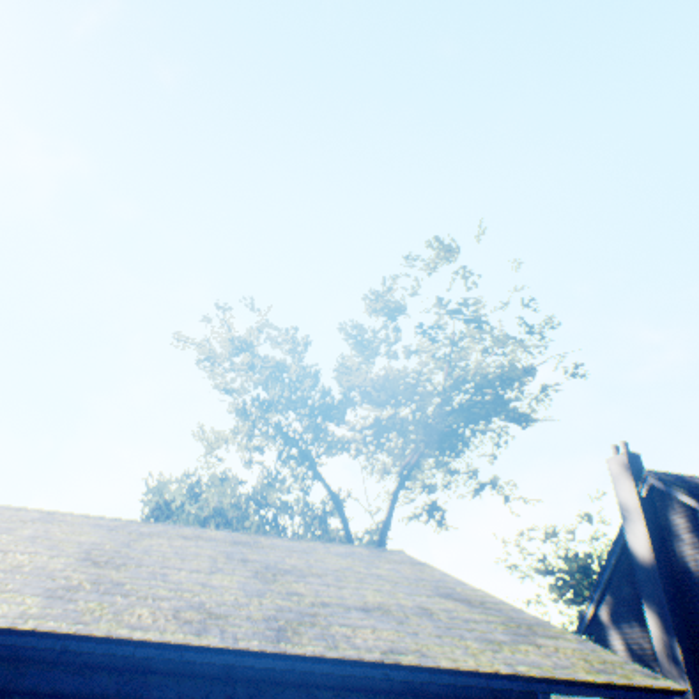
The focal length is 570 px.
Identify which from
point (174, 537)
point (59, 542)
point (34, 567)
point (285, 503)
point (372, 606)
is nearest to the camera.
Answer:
point (34, 567)

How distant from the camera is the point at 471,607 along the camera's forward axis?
7.50 metres

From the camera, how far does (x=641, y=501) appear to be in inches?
832

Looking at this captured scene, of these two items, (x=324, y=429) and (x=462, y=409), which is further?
(x=324, y=429)

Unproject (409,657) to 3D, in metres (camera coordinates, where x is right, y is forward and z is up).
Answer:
(0.45, 5.07, -2.62)

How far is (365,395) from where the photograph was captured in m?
25.8

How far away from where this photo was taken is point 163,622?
4.84 metres

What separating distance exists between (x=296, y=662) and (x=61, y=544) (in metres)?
4.40

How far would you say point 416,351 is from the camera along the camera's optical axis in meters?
26.5

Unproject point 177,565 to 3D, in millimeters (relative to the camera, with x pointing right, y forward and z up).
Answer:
(-2280, 7220, -2812)

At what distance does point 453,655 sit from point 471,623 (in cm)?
140

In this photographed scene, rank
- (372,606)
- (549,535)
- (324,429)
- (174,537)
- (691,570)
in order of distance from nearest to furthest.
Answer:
1. (372,606)
2. (174,537)
3. (691,570)
4. (324,429)
5. (549,535)

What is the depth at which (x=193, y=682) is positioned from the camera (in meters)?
5.45

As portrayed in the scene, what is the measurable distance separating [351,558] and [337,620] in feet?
13.9

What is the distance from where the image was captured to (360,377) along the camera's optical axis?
24.1 m

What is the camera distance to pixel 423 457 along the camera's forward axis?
30.0m

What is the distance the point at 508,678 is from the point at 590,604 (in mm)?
20226

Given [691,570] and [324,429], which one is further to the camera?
[324,429]

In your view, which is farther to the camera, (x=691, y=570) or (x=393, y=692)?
(x=691, y=570)

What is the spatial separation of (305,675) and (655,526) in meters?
18.4

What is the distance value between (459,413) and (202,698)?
76.2 feet

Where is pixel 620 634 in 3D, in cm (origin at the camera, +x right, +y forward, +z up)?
(914, 2193, -994)

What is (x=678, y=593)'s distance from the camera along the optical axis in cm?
1982
